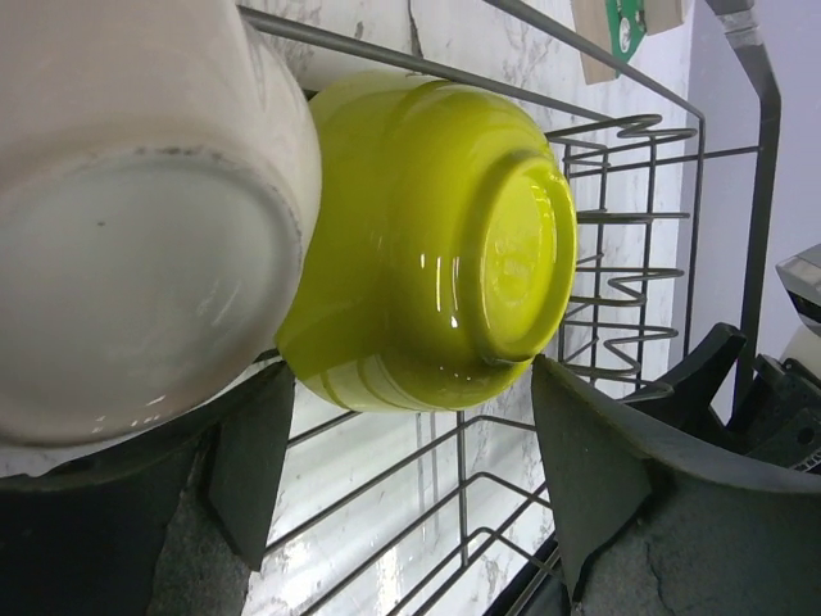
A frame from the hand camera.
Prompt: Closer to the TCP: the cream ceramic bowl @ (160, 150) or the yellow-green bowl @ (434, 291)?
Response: the yellow-green bowl

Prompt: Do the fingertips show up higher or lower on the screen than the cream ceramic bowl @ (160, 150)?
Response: lower

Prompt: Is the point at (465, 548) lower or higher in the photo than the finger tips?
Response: lower

